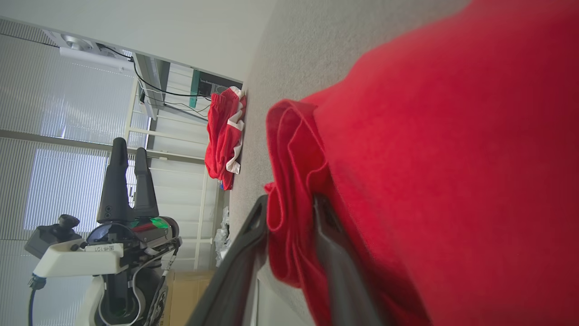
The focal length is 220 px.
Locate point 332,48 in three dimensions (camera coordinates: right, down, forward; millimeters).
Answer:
(30, -93, 156)

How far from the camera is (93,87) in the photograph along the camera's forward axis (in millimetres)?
1982

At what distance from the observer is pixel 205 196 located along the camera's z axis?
246.6cm

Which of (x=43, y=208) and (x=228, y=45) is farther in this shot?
(x=43, y=208)

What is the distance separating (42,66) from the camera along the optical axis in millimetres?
1815

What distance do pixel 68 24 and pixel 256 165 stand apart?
42.58 inches

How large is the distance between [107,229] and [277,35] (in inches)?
11.08

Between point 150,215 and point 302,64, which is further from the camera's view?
point 150,215

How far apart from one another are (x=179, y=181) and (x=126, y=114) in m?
0.79

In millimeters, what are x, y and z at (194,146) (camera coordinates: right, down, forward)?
(-1027, -367, 2428)

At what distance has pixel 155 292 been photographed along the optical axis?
207 mm

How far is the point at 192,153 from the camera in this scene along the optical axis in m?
2.42

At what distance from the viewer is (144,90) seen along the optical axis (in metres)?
1.22

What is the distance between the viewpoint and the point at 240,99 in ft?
1.35

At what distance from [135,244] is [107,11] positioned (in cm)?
97.0

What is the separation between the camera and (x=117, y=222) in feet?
0.63
